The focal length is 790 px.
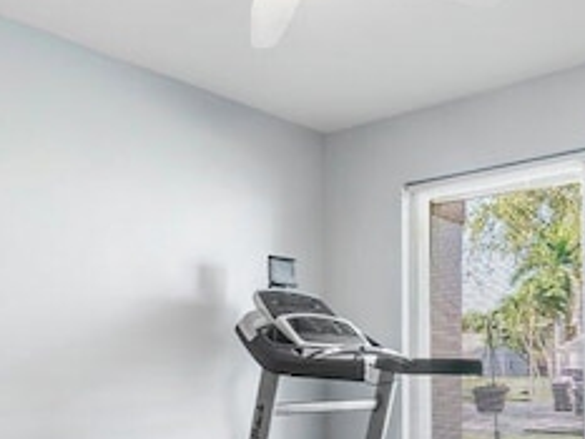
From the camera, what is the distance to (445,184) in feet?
13.8

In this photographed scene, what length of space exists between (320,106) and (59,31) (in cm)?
140

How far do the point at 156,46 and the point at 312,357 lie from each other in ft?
4.90

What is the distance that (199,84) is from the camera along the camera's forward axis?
3.99 meters

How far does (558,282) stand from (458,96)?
1079mm

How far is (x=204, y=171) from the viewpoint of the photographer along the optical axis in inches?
158

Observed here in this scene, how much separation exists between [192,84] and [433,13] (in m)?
1.33

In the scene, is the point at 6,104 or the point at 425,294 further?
the point at 425,294

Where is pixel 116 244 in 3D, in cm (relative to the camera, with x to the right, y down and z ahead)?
(-78, 13, 358)

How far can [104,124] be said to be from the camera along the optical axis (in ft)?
11.9

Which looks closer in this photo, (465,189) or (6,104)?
(6,104)

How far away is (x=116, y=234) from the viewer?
3.59 metres

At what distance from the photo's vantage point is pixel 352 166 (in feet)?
15.0

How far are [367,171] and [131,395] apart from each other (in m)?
1.84

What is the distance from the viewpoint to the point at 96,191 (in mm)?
3543

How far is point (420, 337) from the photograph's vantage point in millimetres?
4211

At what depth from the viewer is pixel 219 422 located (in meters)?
3.85

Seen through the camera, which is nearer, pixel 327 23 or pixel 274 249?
pixel 327 23

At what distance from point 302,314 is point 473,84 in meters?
1.42

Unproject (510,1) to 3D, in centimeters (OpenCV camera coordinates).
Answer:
(83, -81, 307)

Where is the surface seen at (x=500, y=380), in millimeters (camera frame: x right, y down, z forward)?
(1052, 813, 3861)
